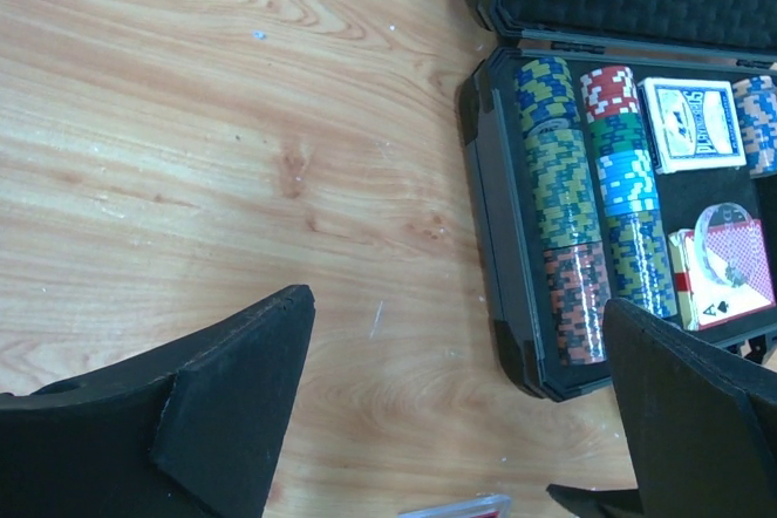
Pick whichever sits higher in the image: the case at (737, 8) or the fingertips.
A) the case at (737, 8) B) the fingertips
A
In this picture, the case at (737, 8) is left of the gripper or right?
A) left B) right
B
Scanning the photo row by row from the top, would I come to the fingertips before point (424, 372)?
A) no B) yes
B
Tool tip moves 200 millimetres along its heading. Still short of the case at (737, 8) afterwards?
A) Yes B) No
A
